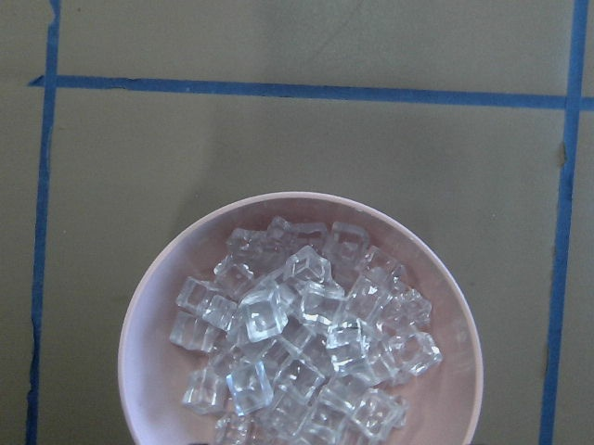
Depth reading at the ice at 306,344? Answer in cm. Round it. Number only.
27
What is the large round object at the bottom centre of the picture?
A bowl
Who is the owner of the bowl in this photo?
The photo does not show who owns the bowl, so I cannot tell.
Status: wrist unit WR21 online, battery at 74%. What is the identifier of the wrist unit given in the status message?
WR21
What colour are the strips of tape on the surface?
Blue
